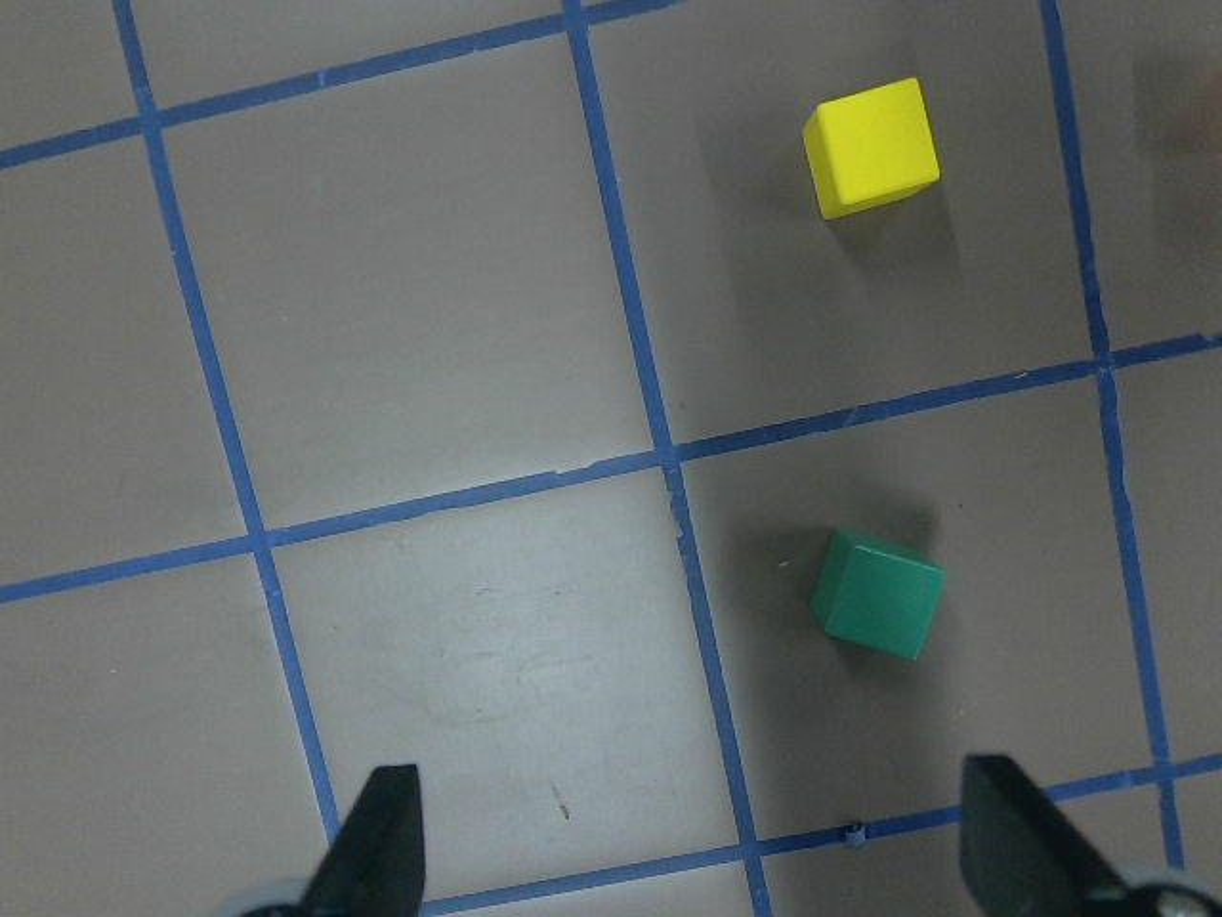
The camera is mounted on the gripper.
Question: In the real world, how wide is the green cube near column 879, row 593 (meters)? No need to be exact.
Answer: roughly 0.06 m

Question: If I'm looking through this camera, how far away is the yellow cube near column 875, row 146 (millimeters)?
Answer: roughly 425 mm

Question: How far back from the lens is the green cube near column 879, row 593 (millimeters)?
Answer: roughly 454 mm

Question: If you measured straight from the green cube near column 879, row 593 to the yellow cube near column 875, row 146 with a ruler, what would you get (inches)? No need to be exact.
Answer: roughly 9 in

